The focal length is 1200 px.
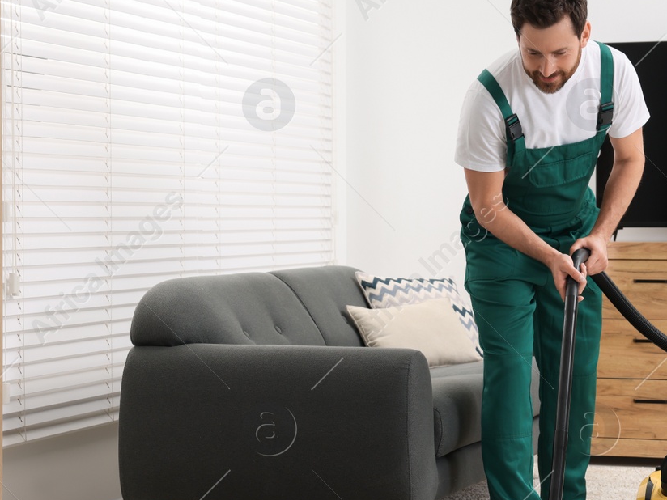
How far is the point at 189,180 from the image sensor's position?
3741 mm

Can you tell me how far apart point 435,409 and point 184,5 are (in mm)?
1641

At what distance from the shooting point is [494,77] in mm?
2675

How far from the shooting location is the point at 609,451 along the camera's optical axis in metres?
4.13

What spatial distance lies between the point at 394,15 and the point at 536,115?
2315mm

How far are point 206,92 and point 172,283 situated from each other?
1.14 meters

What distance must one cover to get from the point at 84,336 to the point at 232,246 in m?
0.84

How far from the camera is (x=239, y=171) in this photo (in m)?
4.05

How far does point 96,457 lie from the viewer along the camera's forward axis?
132 inches

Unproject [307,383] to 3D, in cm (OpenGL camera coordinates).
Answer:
(-6, -29, -263)

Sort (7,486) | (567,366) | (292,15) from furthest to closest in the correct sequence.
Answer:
(292,15)
(7,486)
(567,366)

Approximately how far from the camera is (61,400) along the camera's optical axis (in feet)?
10.5

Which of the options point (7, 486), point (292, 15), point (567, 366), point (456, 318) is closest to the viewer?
point (567, 366)

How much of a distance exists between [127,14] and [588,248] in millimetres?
1536

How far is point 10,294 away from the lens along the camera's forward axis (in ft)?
9.96

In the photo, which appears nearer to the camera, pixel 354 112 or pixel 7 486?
pixel 7 486

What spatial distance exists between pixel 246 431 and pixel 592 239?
888 mm

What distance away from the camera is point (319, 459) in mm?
2624

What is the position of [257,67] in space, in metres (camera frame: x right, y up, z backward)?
(-0.26, 0.63, -4.17)

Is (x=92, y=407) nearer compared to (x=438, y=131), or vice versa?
(x=92, y=407)

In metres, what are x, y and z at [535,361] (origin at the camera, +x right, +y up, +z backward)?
(0.58, -0.32, -3.45)

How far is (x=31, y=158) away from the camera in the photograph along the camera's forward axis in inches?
121

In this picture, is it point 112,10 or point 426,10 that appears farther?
point 426,10
